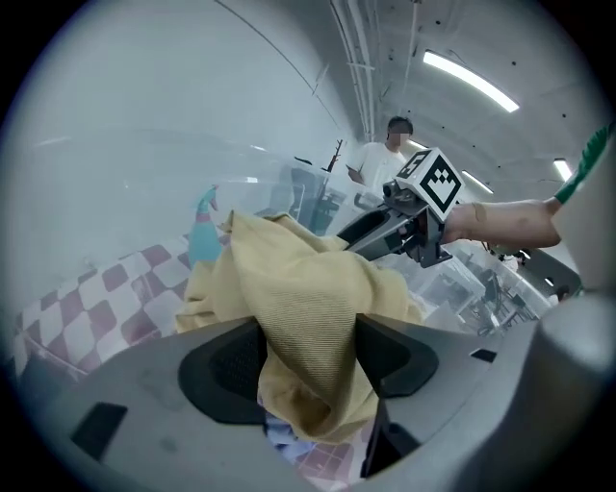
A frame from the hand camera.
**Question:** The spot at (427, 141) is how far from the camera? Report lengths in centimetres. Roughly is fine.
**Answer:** 331cm

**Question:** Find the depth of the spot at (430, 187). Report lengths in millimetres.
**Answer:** 133mm

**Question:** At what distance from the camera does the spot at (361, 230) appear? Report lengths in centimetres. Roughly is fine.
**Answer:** 25cm

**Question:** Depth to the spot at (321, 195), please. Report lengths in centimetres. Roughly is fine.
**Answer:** 47cm

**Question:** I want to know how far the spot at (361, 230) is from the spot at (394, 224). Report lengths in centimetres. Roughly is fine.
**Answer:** 9cm

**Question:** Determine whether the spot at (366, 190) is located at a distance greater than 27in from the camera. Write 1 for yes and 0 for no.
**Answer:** 0

